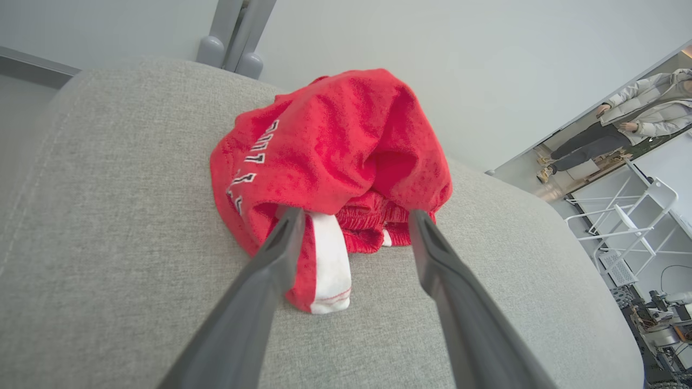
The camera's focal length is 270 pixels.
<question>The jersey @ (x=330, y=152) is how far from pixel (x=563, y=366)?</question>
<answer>Approximately 13.6 in.</answer>
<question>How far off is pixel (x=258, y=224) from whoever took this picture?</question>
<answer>Approximately 4.9 in.</answer>
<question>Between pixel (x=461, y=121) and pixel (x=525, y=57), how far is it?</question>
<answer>Approximately 7.9 in.</answer>
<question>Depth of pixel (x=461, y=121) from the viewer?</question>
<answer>Approximately 29.3 in.</answer>
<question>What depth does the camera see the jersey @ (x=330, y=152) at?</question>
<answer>Approximately 5.2 in.</answer>
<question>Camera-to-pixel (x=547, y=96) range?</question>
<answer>Approximately 28.4 in.</answer>
